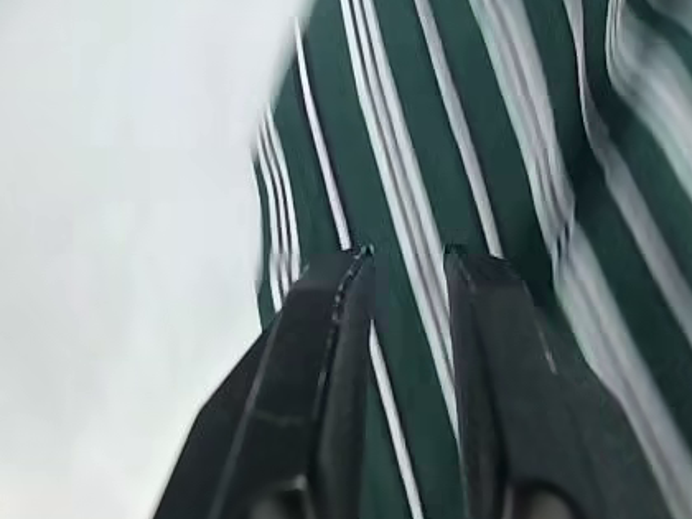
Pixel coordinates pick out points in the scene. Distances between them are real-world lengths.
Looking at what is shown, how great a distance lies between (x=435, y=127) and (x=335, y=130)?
1.31 inches

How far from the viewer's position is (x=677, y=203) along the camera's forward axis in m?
0.12

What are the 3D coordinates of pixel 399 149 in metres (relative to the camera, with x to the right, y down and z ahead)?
(0.017, -0.034, 0.153)

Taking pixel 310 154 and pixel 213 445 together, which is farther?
pixel 310 154

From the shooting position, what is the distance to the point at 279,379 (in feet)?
0.21

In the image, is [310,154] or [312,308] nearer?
[312,308]

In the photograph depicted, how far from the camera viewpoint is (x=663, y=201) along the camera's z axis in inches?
4.82

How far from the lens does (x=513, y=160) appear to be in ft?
0.45

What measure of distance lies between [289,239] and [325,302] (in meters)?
0.09

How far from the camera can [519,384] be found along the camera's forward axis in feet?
0.19

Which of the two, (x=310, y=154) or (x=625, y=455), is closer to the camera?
(x=625, y=455)

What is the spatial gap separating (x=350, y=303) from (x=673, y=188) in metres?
0.10

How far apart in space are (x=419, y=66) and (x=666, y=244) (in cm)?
9.0

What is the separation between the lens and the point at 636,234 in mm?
124

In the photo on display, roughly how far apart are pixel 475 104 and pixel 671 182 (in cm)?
5.8

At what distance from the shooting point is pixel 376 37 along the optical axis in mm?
165

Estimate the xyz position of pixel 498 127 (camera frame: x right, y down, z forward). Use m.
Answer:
(0.045, -0.039, 0.142)

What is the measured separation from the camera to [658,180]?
12.4 centimetres

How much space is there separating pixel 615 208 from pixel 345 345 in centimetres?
9.7

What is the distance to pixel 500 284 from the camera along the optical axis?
0.07 m

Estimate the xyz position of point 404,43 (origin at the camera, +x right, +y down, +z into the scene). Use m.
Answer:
(0.019, -0.071, 0.161)
